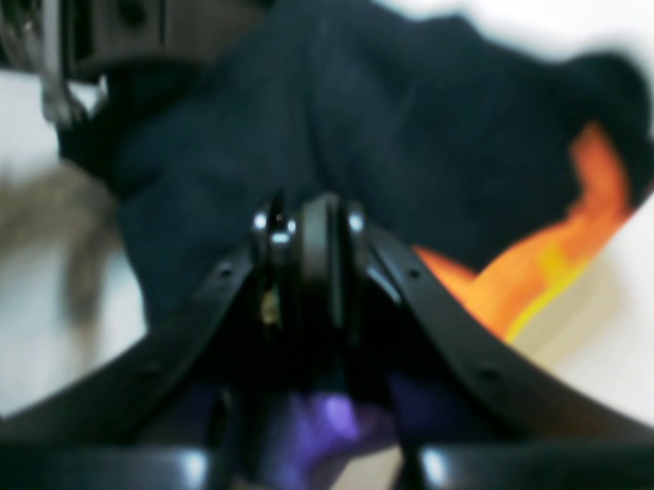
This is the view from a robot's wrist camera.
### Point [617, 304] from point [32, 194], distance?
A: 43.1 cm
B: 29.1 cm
B

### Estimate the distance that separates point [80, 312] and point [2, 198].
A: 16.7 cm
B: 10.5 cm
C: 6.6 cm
B

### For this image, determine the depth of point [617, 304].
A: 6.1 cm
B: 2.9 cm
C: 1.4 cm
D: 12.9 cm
D

